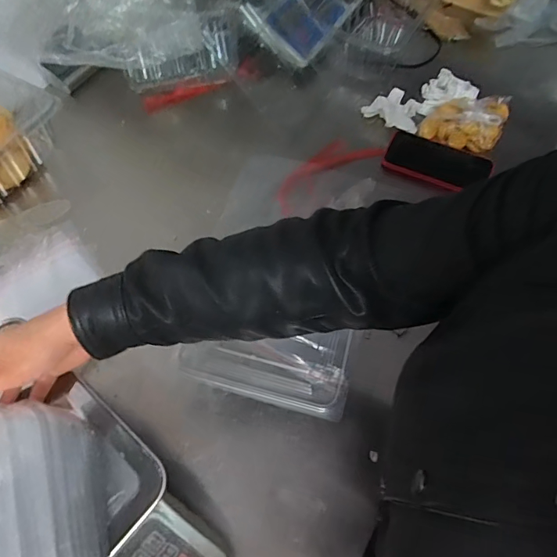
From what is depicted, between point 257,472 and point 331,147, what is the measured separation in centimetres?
49.7

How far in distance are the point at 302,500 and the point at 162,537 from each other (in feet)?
0.512

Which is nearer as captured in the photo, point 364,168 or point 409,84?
point 364,168

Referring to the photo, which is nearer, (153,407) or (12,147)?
(153,407)

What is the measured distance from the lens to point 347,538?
46.7 cm

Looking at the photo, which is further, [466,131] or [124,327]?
[466,131]

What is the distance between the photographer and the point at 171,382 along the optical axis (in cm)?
53.3

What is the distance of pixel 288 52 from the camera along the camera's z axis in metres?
0.771

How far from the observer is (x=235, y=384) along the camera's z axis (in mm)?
542

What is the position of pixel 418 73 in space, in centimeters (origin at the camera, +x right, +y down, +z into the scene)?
(25.4, -37.4, 81.6)

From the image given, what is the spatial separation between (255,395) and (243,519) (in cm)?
13.1

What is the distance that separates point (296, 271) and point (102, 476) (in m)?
0.238

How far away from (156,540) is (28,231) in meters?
0.437

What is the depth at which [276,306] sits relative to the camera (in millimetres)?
337

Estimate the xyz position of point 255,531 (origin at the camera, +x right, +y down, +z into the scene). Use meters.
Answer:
(-0.024, 0.265, 0.470)

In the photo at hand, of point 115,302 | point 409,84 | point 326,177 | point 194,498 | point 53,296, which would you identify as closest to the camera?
point 115,302

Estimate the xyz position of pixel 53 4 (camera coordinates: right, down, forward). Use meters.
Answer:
(-0.263, -0.320, 0.523)

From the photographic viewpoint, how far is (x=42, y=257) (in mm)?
607

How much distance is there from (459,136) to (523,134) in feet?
0.515

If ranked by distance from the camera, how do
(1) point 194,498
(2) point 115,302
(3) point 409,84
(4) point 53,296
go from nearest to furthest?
(2) point 115,302
(1) point 194,498
(4) point 53,296
(3) point 409,84

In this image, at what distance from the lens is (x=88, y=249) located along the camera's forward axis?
2.048 ft

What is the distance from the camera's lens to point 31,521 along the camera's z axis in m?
0.310

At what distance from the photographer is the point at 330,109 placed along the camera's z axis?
735 millimetres
